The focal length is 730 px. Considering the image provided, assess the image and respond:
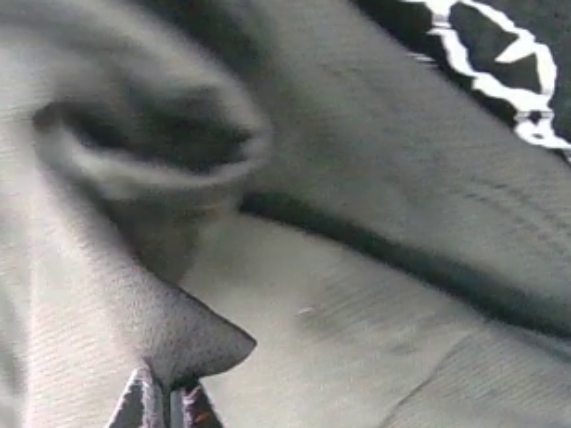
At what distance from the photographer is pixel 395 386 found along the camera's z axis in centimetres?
17.3

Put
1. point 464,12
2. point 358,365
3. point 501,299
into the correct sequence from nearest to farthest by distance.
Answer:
point 464,12 < point 501,299 < point 358,365

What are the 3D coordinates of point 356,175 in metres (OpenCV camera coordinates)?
(0.014, -0.008, 0.155)

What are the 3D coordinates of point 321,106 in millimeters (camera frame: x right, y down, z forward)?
(7, -21, 151)

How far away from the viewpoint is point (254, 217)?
0.17 m

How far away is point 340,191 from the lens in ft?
0.52

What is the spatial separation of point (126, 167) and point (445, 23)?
0.250 ft

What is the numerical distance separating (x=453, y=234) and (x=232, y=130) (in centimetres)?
5.1

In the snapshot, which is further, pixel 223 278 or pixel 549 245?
pixel 223 278

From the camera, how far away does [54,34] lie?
0.17 meters

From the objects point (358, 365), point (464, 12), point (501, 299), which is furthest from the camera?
point (358, 365)

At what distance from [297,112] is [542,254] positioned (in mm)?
55

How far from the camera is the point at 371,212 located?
0.16 meters

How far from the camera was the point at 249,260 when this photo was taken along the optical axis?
0.18 metres

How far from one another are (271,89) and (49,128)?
60 mm

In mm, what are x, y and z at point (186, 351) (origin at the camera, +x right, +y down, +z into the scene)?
(-20, 28, 145)

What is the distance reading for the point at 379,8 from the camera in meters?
0.14

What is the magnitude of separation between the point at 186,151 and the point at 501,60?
0.07m

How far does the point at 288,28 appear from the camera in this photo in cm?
14.8

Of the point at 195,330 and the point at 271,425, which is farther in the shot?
the point at 271,425

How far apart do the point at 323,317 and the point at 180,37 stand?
0.235 feet

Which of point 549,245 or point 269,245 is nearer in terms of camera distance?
point 549,245

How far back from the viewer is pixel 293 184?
6.42 inches
